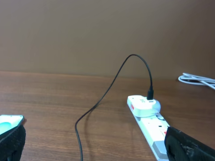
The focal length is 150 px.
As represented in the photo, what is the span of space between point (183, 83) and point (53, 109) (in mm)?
520

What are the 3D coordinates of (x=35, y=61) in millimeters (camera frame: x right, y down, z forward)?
(-316, -82, 616)

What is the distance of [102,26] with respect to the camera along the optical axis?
56.0 centimetres

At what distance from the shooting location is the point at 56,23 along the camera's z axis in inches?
21.63

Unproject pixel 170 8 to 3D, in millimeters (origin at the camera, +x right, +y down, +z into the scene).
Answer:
(225, -260, 537)

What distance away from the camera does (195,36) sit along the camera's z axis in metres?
0.584

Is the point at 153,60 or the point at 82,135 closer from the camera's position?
the point at 82,135

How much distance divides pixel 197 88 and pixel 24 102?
2.076 feet

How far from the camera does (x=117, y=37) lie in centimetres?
57.9

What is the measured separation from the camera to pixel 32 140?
0.996 ft

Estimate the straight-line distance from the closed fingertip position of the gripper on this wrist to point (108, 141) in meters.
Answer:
0.250

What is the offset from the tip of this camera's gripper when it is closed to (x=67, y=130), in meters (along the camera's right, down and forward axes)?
(-0.088, 0.085, 0.247)

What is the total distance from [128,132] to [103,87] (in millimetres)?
235

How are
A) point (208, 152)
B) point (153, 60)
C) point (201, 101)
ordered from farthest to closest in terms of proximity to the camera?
point (153, 60) > point (201, 101) > point (208, 152)

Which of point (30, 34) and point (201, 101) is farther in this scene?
point (30, 34)

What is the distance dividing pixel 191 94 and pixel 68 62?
49.1cm

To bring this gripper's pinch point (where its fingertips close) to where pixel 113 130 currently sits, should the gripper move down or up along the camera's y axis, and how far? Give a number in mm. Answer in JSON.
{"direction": "down", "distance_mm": 86}

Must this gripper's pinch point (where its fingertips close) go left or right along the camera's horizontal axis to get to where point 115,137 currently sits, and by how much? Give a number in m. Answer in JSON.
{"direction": "right", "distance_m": 0.026}

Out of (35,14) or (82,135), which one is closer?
(82,135)

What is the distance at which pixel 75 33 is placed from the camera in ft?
1.864

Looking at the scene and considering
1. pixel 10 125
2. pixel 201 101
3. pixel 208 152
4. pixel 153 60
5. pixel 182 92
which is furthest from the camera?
pixel 153 60

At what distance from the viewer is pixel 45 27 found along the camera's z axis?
0.555 m

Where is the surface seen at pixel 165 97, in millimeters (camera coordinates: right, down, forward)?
(197, 58, 515)

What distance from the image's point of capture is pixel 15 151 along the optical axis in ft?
0.262

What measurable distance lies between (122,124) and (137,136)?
49 millimetres

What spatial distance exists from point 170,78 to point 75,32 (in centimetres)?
44.9

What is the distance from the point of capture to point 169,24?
0.562 metres
